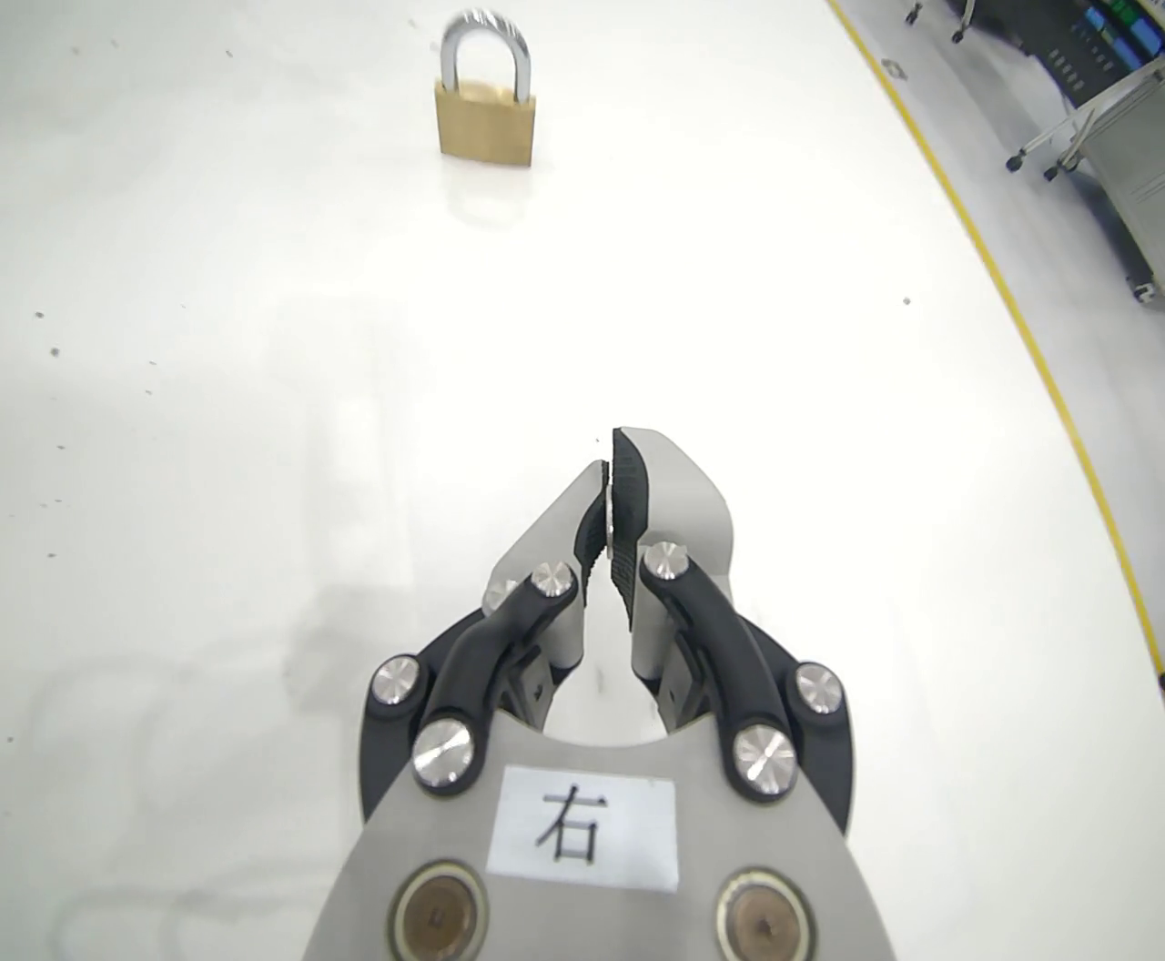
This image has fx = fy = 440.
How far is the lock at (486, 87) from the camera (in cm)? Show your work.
Physical span ≈ 4.1 cm
Endpoints: (436, 83), (530, 91)
Span in pixels = √((530 − 436)² + (91 − 83)²) = 94 px
Depth = focal length × physical span ÷ span in pixels = 440 × 4.1 ÷ 94 = 19.2 cm
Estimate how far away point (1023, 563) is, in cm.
20.8
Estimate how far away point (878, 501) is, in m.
0.199
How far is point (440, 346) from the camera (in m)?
0.180
